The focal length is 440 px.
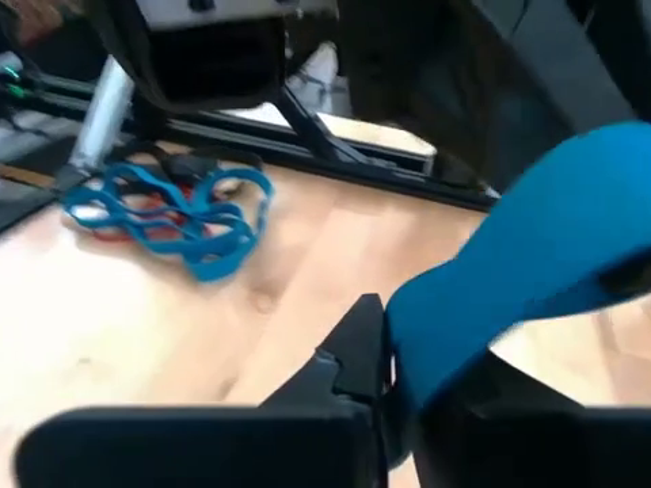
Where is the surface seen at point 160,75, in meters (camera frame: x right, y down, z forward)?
(-0.042, -0.044, 0.115)

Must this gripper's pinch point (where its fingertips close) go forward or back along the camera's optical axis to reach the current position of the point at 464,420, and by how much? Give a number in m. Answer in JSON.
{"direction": "back", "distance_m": 0.050}

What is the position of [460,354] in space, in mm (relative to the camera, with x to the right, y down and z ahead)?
(20, 16, 65)

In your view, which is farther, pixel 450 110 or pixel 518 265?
pixel 450 110

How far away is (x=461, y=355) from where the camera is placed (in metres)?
0.065

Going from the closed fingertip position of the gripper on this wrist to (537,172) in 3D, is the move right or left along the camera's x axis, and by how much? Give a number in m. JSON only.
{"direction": "right", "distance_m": 0.017}

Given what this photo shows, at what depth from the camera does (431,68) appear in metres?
0.100

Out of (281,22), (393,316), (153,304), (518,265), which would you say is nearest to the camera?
(518,265)

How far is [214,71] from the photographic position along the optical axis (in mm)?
122

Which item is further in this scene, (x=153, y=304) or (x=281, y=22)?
(x=153, y=304)

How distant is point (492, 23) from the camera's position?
71mm

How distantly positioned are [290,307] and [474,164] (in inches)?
9.81

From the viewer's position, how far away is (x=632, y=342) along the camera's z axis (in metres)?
0.327

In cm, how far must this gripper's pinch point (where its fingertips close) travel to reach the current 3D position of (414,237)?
31.6

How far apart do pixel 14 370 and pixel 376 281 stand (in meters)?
0.247

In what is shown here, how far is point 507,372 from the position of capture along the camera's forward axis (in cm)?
6.6

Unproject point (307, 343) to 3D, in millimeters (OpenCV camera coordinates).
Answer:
(-12, 67, 298)

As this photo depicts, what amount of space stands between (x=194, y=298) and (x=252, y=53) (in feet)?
0.772

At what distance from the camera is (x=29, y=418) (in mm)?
238

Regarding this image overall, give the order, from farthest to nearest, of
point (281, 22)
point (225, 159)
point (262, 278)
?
1. point (225, 159)
2. point (262, 278)
3. point (281, 22)

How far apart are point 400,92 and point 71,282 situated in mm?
305

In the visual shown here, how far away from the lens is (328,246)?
393 mm

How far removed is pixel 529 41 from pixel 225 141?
47.6 centimetres

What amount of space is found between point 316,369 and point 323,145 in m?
0.436

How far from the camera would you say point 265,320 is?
0.312 meters

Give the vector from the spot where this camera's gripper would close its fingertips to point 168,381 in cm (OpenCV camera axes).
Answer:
(-10.7, 6.3, 15.6)

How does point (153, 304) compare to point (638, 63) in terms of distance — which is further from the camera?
point (153, 304)
